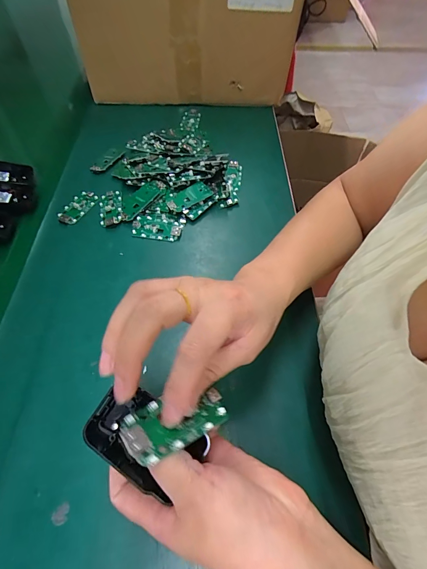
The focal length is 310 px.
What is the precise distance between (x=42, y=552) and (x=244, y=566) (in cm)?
18.2

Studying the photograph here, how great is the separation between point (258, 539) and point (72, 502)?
18.2 centimetres

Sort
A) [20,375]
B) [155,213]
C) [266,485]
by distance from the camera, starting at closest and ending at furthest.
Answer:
[266,485] < [20,375] < [155,213]

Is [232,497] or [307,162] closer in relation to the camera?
[232,497]

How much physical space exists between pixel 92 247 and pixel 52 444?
227mm

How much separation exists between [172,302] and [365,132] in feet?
7.84

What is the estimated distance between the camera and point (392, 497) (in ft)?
0.53

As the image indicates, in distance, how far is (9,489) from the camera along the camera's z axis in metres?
0.26

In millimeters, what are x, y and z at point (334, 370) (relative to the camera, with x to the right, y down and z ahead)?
(78, 55, 201)

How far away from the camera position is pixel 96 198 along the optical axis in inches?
17.54

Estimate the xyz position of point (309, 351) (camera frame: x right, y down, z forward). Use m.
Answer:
(0.103, 0.072, 0.335)

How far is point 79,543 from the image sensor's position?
0.781 feet

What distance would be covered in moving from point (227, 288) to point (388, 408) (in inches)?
4.22

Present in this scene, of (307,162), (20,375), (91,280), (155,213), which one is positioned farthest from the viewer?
(307,162)

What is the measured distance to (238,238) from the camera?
16.38 inches

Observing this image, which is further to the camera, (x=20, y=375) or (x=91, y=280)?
(x=91, y=280)

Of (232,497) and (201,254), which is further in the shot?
(201,254)

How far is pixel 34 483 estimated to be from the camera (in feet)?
0.85

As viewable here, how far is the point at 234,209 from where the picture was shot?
445mm

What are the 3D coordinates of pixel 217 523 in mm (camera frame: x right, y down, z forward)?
(2, 114, 149)

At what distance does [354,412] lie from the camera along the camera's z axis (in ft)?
0.60

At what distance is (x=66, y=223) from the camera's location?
0.42 metres

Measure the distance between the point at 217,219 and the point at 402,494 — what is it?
1.157 feet
